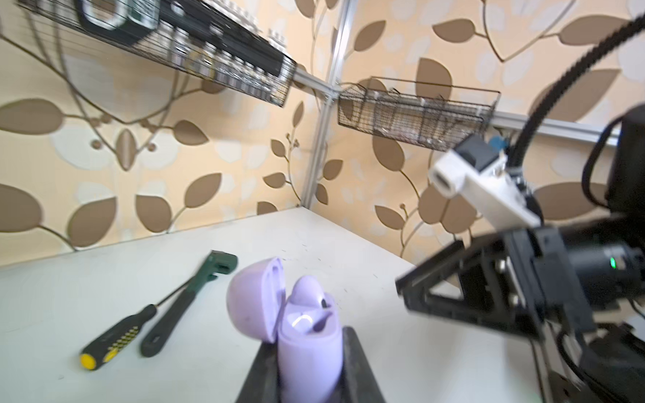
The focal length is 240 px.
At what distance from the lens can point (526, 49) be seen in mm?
593

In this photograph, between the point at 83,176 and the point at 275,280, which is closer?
the point at 275,280

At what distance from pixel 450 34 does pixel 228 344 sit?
2.761 feet

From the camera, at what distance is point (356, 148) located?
86.2cm

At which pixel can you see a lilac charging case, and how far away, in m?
(308,358), 0.068 m

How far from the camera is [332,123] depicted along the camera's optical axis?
905mm

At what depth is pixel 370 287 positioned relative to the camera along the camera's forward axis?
0.55 metres

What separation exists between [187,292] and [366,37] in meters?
0.84

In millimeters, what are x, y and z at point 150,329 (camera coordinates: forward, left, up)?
(319, 234, -162)

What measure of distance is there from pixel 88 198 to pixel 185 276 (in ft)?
0.74

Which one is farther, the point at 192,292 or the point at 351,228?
the point at 351,228

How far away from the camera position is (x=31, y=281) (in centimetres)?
34.1

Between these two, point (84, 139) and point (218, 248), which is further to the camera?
point (218, 248)

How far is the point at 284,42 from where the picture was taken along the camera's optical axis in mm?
473

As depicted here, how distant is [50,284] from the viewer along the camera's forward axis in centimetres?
34.4

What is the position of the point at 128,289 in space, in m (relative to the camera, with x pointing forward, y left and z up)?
(0.372, 0.309, -0.131)

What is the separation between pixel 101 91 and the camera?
15.72 inches

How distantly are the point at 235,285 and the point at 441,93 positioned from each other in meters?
0.78
